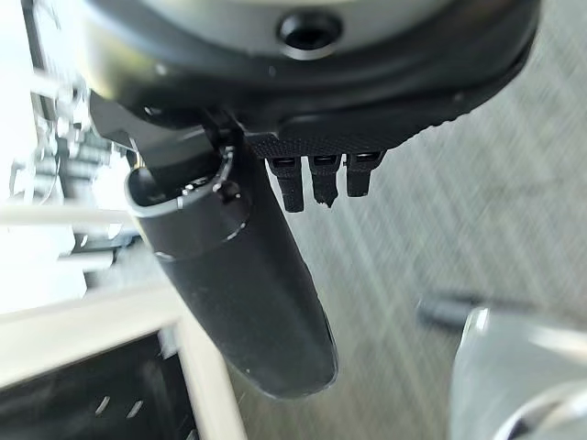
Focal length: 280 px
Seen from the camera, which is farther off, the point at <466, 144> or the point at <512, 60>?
That's the point at <466, 144>.

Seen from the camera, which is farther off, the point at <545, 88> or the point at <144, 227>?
That's the point at <545, 88>.

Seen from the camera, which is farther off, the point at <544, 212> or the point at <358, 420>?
That's the point at <358, 420>.

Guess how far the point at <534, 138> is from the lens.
I'd say 51.2 cm.

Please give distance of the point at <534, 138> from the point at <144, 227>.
Around 68.2 cm.

